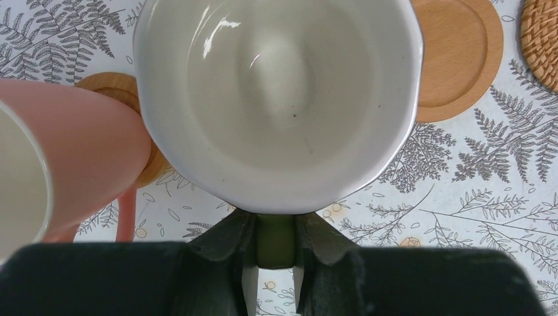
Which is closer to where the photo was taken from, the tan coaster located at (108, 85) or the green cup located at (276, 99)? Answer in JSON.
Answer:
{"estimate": "green cup"}
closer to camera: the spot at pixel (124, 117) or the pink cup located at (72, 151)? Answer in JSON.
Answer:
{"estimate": "pink cup located at (72, 151)"}
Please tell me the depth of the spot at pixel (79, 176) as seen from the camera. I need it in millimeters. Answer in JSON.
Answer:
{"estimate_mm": 127}
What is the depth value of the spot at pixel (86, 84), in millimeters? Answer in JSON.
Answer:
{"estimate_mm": 207}
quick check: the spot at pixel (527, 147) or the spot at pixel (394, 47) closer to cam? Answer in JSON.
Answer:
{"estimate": "spot at pixel (394, 47)"}
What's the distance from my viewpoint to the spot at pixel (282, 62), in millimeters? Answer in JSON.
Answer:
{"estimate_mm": 107}
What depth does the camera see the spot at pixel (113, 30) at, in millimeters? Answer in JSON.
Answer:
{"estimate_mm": 204}
